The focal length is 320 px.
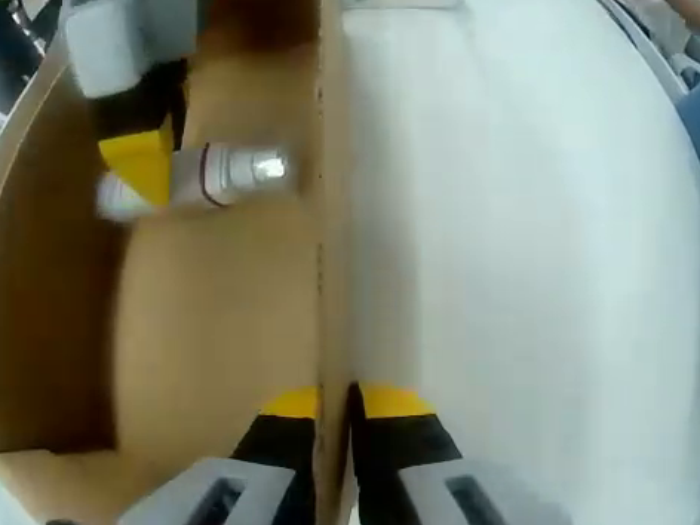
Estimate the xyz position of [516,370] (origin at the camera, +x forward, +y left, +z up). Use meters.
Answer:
(0.121, -0.075, -0.049)

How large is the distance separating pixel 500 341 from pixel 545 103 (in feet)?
0.496

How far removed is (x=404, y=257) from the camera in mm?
140

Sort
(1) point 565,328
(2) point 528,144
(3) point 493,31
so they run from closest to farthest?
(1) point 565,328 → (2) point 528,144 → (3) point 493,31

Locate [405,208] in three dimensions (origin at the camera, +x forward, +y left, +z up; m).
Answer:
(0.146, -0.027, 0.026)

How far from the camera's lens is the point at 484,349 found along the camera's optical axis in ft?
0.411

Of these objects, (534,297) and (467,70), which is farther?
(467,70)

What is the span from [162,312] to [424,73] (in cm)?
20.7

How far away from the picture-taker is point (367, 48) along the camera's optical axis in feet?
0.596

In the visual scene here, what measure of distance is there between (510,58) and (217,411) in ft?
0.923

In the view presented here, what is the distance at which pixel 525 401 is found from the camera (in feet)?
0.381

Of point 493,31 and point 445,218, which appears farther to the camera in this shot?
point 493,31

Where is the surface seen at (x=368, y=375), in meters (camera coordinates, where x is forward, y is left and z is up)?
(0.128, -0.008, -0.049)

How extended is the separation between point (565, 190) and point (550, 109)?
0.200 ft

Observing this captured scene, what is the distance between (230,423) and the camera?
0.407 ft

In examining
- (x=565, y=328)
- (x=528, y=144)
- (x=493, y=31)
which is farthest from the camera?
(x=493, y=31)

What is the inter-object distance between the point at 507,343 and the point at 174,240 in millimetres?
172

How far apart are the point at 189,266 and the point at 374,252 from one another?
92mm

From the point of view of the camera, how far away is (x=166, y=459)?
119 millimetres

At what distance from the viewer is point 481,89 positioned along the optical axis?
6.35 inches

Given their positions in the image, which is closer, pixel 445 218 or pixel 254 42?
pixel 445 218

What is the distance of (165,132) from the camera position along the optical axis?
0.099 m

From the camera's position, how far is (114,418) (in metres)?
0.125
